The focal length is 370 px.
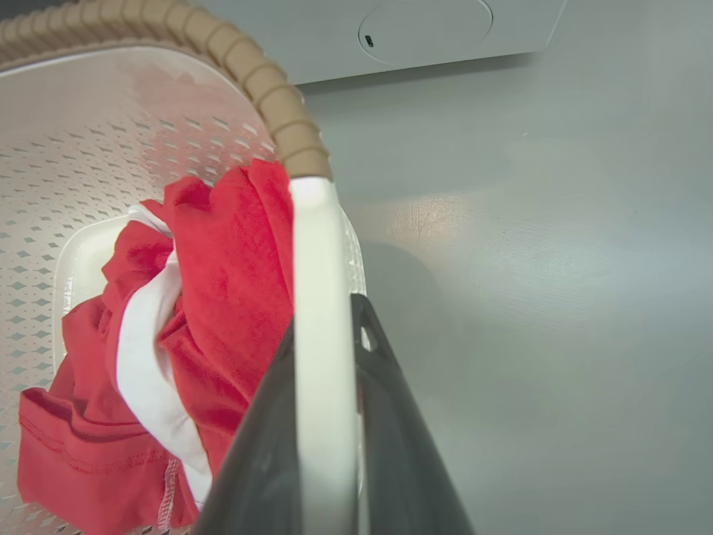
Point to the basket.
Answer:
(95, 96)

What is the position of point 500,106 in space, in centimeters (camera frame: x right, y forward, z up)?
(9.6, 25.2, 10.7)

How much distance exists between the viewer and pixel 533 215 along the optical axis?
0.242 metres

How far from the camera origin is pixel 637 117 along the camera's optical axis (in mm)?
239

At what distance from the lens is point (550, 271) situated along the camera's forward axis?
23.5 centimetres

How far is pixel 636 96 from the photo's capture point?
240mm

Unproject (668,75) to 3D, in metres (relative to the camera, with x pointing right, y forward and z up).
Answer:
(0.199, 0.236, 0.123)

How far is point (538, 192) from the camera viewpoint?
0.244m

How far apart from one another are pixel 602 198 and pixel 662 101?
2.80 inches

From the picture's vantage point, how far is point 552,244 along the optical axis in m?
0.239

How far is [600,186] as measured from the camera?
240 millimetres

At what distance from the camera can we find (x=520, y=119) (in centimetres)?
25.0
